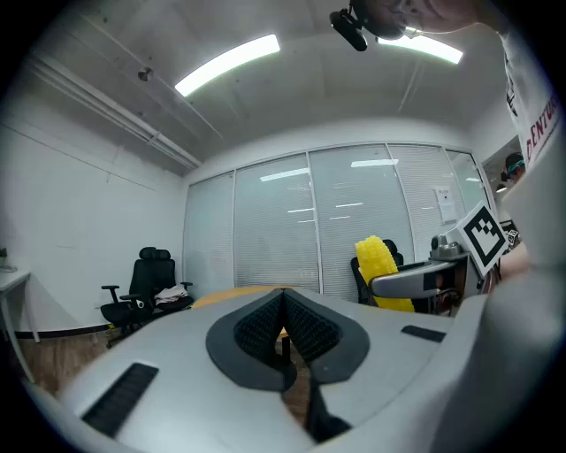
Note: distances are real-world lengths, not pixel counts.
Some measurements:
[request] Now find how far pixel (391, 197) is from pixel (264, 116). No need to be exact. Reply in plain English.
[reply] approx 2.3 m
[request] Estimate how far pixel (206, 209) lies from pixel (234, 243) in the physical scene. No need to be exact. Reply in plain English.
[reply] My estimate is 0.8 m.
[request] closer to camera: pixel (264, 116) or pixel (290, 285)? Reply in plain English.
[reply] Pixel (290, 285) is closer to the camera.
